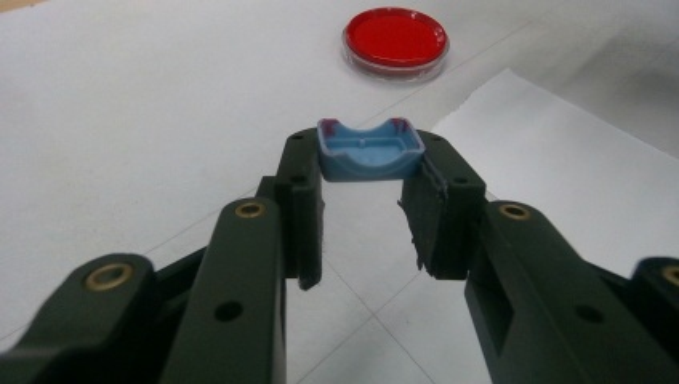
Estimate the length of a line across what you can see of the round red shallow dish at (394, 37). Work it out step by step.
Actual span: about 7.6 cm
Edges: (345, 38), (447, 38)
Span in the image = 447 - 345 = 102 px
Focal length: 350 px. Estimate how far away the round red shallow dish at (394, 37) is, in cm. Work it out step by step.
Depth = focal length * actual span / span in the image = 350 * 7.6 / 102 = 26.1 cm
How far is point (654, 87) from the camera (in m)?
0.248
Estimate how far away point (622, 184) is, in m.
0.197
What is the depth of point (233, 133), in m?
0.215
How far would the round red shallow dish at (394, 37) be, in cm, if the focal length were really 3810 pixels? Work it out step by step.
Depth = focal length * actual span / span in the image = 3810 * 7.6 / 102 = 283.9 cm
